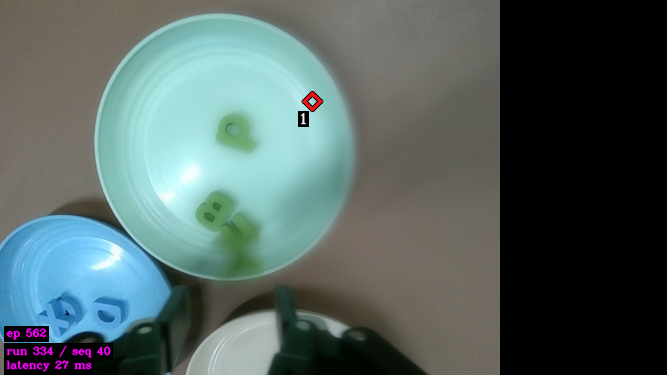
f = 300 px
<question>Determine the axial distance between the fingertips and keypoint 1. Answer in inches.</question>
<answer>2.7</answer>
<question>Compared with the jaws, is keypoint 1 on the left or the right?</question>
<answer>right</answer>
